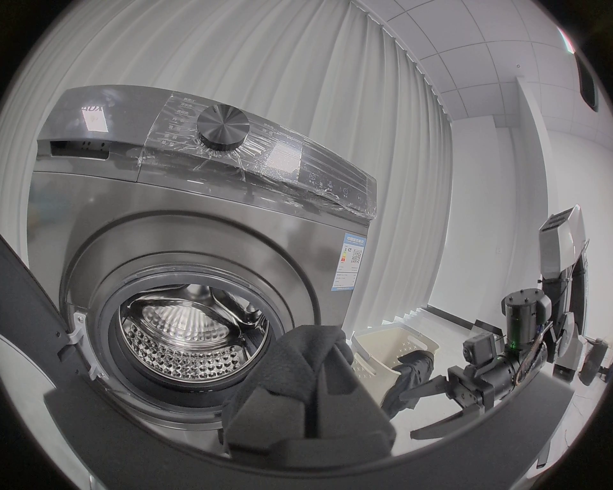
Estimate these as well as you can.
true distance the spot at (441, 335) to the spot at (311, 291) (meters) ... 1.847
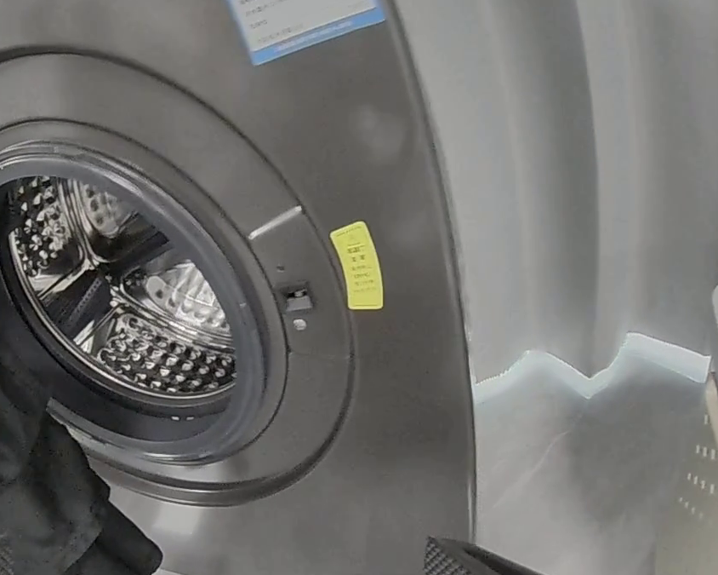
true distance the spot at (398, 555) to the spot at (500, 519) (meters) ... 0.247
